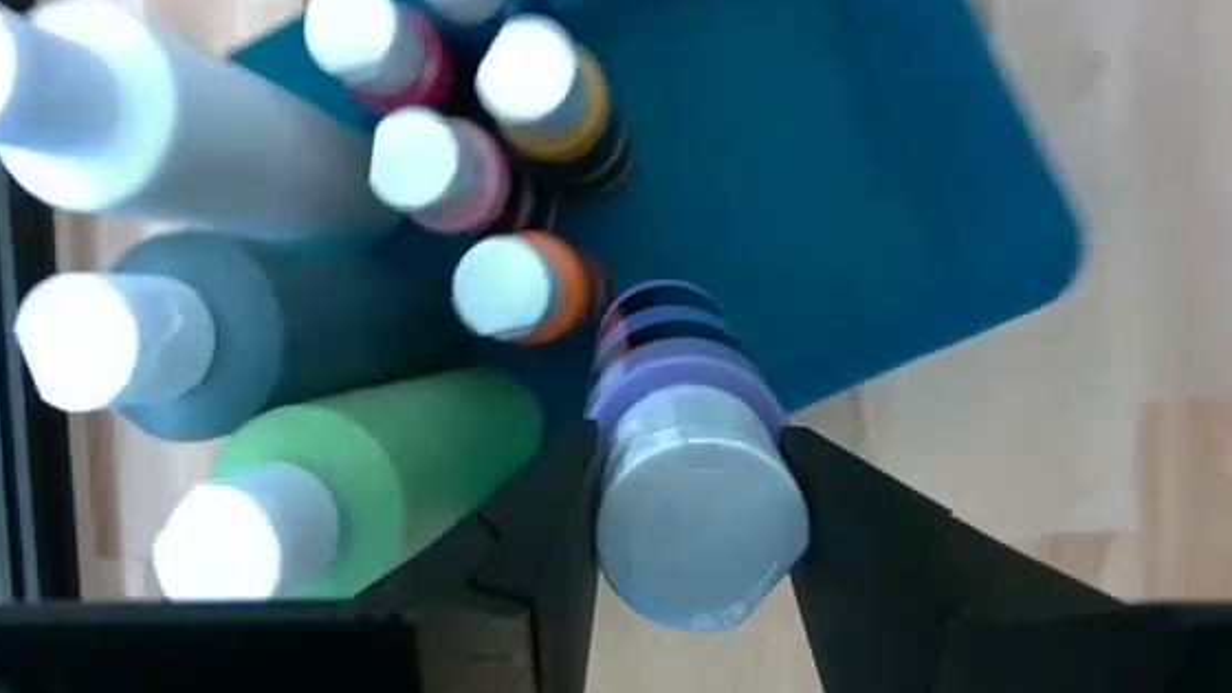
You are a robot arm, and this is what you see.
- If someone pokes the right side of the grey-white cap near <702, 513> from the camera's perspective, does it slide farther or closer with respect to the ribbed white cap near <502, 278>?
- closer
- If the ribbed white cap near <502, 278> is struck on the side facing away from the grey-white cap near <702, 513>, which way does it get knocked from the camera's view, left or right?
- right
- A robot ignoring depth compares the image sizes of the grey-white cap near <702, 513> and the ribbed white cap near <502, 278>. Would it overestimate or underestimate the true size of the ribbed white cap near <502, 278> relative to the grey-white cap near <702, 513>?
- underestimate
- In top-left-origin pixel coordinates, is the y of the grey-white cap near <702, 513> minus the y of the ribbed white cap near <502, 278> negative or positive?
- positive
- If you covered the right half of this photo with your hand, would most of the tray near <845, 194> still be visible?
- no
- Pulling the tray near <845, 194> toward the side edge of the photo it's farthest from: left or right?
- left
